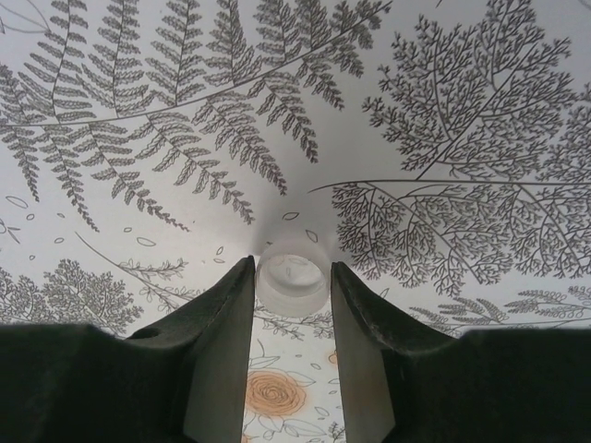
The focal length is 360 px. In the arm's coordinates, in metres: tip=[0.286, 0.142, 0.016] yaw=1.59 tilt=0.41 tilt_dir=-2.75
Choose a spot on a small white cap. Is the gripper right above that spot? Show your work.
Small white cap: at (292, 279)
Going straight down, the gripper lands at: (295, 259)
Offset right in the image ≈ -0.001 m
Offset up in the image ≈ -0.010 m
Image right, in the arm's axes = (cos(yaw), sin(yaw)) = (cos(1.59), sin(1.59)) = (-0.019, 1.000)
Image up, in the arm's axes = (-sin(yaw), cos(yaw)) = (-1.000, -0.019)
Move = offset right × image right + offset up × image up = -0.001 × (-0.019, 1.000) + (-0.010) × (-1.000, -0.019) = (0.010, -0.001) m
Target = tip + move = (0.286, 0.142) + (0.010, -0.001) = (0.296, 0.141) m
Length of the move = √(0.010² + (-0.001)²) = 0.010 m
Lined up (within 0.02 m)? 0.010 < 0.02, so yes
